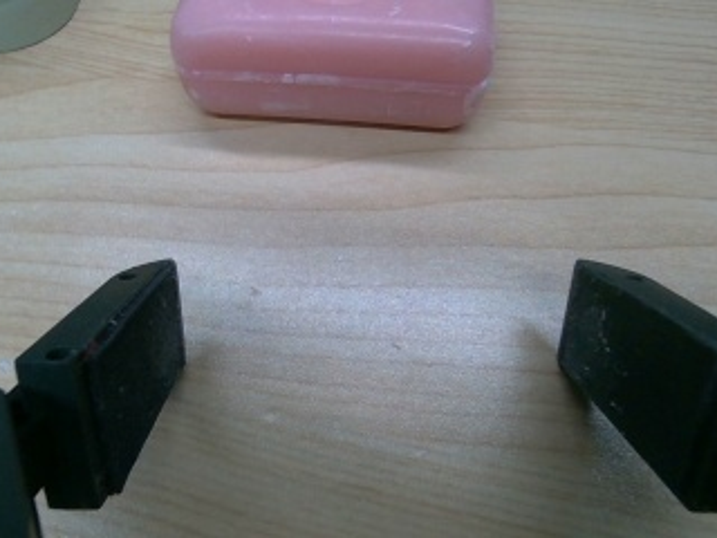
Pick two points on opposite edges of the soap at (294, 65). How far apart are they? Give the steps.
Physical span ~ 7.4 cm
Edges: (175, 65), (491, 65)
Span in pixels = 491 - 175 = 316 px
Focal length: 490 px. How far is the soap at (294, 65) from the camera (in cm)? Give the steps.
Depth = focal length * physical span / span in pixels = 490 * 7.4 / 316 = 11.5 cm
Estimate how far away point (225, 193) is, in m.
0.123
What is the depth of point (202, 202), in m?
0.122
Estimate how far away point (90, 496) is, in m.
0.064
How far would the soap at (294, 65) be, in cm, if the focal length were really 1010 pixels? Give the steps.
Depth = focal length * physical span / span in pixels = 1010 * 7.4 / 316 = 23.7 cm
